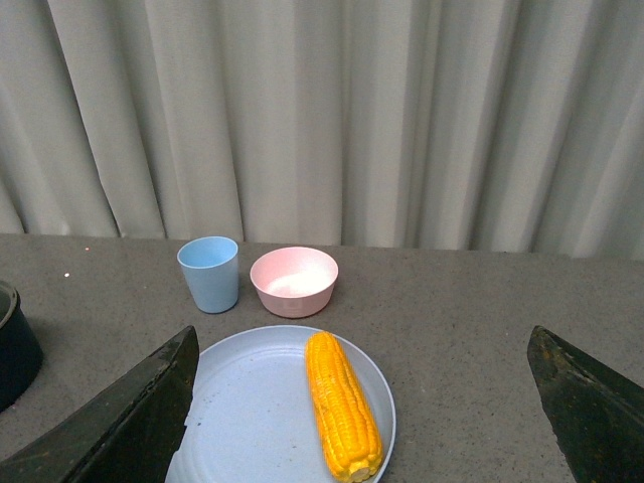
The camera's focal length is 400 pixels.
**Is point (66, 261) in excess of 35 centimetres from the lens?**
Yes.

**If I'm looking through this camera, how far away is point (431, 451) in cm?**
36.7 centimetres.

**Tell me the distance between point (431, 451) and point (152, 217). Measure in cm.**
57.3 centimetres.

**Give me the range from the camera to point (574, 323). Measure in cm.**
51.6 centimetres.

**What's the distance to point (152, 217) from the camera position in cm?**
70.2 centimetres.

**what depth is point (441, 240) at
Measure in cm.**
69.8 centimetres.

